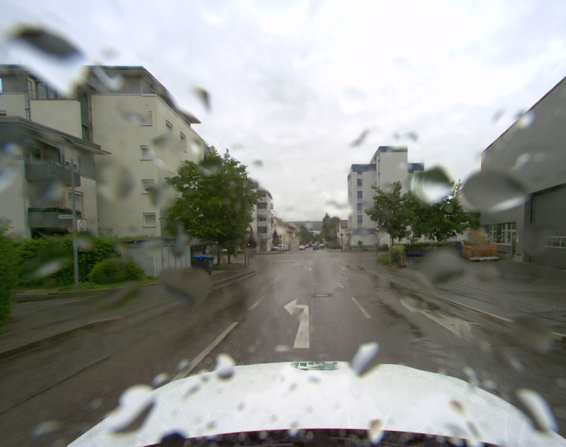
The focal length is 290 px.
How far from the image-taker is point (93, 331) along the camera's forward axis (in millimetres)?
6111

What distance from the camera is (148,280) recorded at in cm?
1501

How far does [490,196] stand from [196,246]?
3149 cm

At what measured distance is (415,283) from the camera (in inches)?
508

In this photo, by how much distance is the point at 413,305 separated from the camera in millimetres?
7653

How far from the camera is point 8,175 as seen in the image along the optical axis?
60.1 ft

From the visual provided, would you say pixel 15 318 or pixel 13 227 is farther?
pixel 13 227

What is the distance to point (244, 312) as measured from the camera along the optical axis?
730 cm

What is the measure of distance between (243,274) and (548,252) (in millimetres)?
20566

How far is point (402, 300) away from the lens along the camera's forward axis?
8467 mm

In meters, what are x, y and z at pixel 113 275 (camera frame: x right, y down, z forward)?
(-7.57, 2.39, 13.85)

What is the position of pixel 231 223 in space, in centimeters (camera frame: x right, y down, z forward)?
(-400, 3, 2427)

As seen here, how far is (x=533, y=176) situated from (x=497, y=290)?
51.1 ft

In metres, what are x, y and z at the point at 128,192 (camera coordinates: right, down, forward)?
(-12.44, -2.35, 25.53)

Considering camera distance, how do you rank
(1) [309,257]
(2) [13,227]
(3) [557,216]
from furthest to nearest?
(1) [309,257] → (3) [557,216] → (2) [13,227]

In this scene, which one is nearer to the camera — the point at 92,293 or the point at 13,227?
the point at 13,227

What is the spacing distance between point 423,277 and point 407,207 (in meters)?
18.0

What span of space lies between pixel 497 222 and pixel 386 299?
2467 cm

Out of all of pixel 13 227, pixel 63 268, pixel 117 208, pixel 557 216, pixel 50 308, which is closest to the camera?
pixel 13 227

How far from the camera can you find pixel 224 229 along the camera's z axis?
963 inches

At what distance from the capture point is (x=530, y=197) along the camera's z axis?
20.3 meters

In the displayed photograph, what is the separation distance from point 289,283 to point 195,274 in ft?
27.1

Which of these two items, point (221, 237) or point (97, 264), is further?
point (221, 237)
